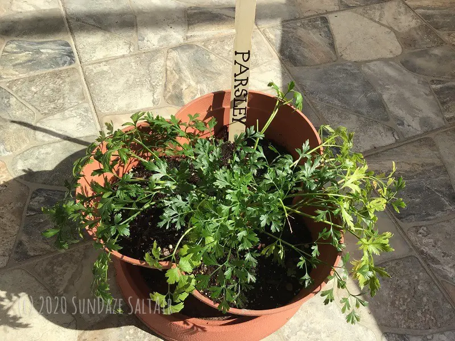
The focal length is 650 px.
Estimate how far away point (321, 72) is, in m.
1.143
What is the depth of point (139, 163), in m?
0.839
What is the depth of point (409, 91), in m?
1.129
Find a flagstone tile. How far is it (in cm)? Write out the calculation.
Position in the image: (341, 88)
Endpoints: (292, 67), (388, 115)
Size in pixels = sqrt((388 - 292)^2 + (115 - 67)^2) = 107 px
Real size ≈ 18.4 cm
Depth = focal length * real size / size in pixels = 650 * 18.4 / 107 = 111.8 cm
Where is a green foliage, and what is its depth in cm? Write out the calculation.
Position in the image: (231, 204)
Endpoints: (46, 210), (398, 207)
Size in pixels = sqrt((398 - 46)^2 + (210 - 207)^2) = 352 px
Real size ≈ 39.7 cm
Depth = focal length * real size / size in pixels = 650 * 39.7 / 352 = 73.3 cm
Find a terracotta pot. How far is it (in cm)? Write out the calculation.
Position in the image: (288, 138)
Endpoints: (251, 92), (305, 300)
Size in pixels = sqrt((305 - 251)^2 + (300 - 92)^2) = 215 px
Real size ≈ 27.6 cm
Depth = focal length * real size / size in pixels = 650 * 27.6 / 215 = 83.4 cm
